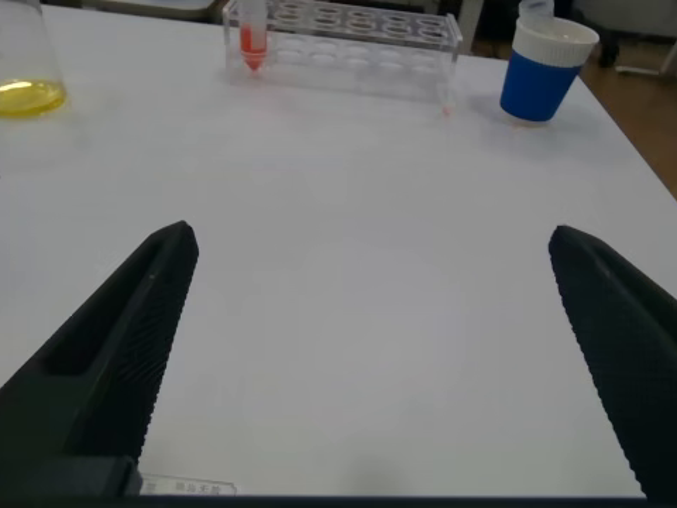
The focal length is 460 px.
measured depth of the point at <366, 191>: 386 mm
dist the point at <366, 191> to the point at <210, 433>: 230 mm
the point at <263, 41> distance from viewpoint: 481 mm
